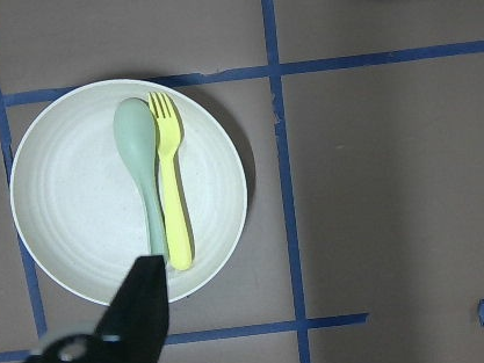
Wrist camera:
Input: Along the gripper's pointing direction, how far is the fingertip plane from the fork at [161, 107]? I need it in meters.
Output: Approximately 0.296 m.
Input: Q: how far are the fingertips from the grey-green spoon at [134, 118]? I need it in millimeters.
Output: Approximately 328 mm.
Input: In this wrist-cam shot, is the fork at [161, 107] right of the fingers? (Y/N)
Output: N.
